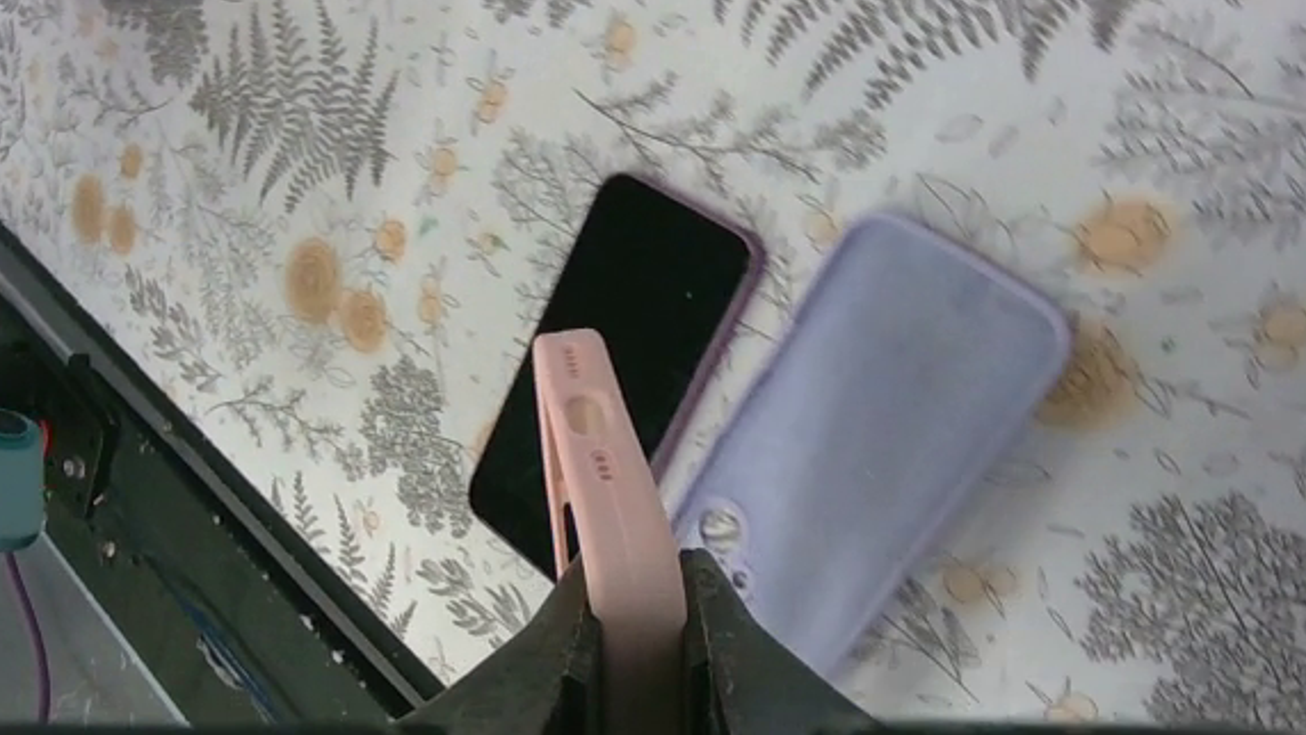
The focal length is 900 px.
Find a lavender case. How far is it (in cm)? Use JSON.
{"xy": [918, 357], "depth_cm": 26.6}
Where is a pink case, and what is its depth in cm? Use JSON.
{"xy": [599, 471], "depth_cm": 13.3}
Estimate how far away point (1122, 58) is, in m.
0.234
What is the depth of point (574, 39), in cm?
32.9
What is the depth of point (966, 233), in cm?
25.9
